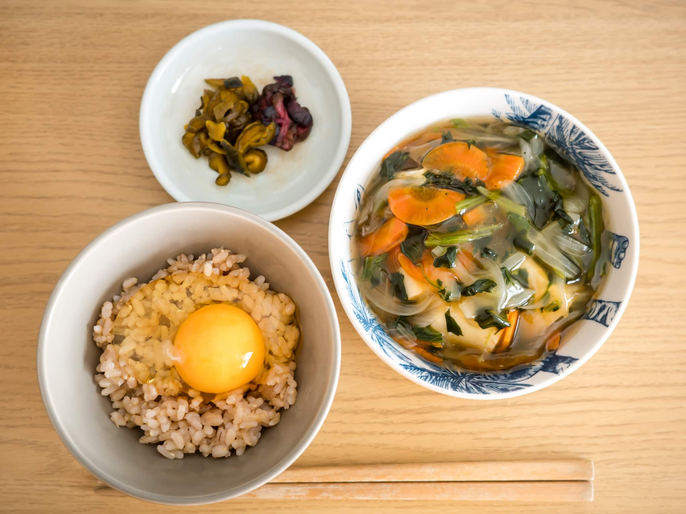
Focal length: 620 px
<question>depth from camera for the orange carrot round at column 423, row 204
In centimeters, please.</question>
<answer>25.6 centimeters.</answer>
<question>How much distance separates the camera from the blue and white bowl? In centimeters, please.</question>
<answer>26.2 centimeters.</answer>
<question>Less than 60 centimeters between the lens and the green leafy vegetable at column 595, row 232? True or false?</question>
<answer>True.</answer>
<question>Compared with the spot at column 210, row 336, is the small white plate farther from the camera? True or false?</question>
<answer>True.</answer>
